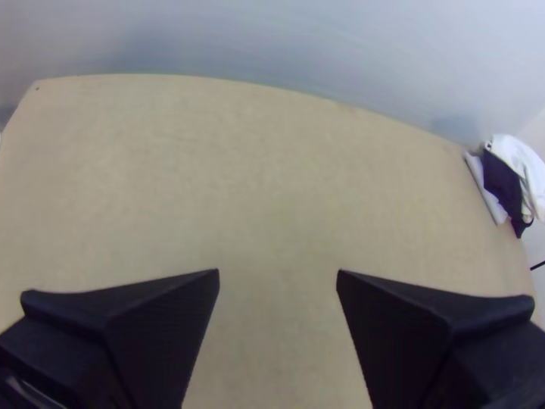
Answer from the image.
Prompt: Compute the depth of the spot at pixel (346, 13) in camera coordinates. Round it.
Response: 40 cm.

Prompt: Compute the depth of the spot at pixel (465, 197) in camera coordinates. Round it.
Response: 47 cm.

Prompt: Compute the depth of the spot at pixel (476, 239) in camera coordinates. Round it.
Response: 41 cm.

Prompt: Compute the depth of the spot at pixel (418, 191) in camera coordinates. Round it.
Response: 41 cm.

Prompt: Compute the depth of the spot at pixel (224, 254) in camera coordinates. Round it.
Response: 26 cm.

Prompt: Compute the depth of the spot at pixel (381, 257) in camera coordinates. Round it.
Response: 31 cm.

